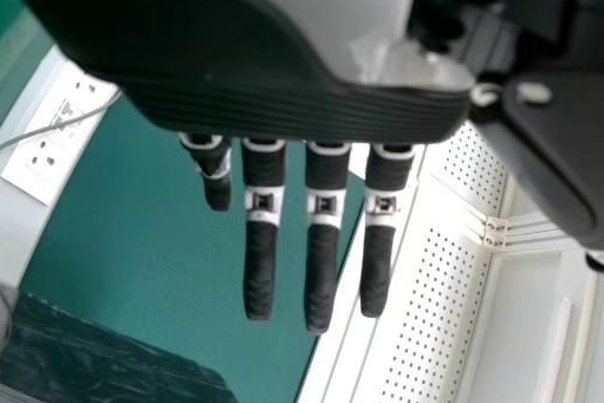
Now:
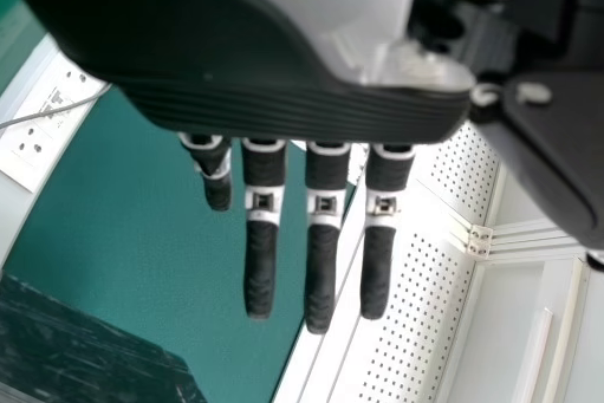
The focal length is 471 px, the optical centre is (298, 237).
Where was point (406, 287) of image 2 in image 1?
[424, 283]
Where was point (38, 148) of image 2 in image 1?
[51, 160]
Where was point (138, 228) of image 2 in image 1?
[156, 236]
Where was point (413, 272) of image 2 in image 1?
[430, 267]
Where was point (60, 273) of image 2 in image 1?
[79, 285]
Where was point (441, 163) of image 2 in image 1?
[454, 156]
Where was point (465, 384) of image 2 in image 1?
[486, 377]
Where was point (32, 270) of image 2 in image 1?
[52, 284]
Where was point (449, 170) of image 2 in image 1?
[462, 163]
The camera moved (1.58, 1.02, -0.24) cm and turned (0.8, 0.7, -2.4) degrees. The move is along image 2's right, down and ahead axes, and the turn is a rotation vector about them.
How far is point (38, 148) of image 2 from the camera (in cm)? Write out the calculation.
In image 1: (51, 160)
Lens distortion: too large to triangulate
Depth ≈ 47.4 cm
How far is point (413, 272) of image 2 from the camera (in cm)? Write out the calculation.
In image 1: (430, 267)
Lens distortion: small
Corrected for the turn = (430, 267) rotated by (-0.8, -0.7, 2.4) degrees = (422, 279)
Shift in x = 422 - 413 = 9 px, too small to triangulate
Depth ≈ 70.4 cm
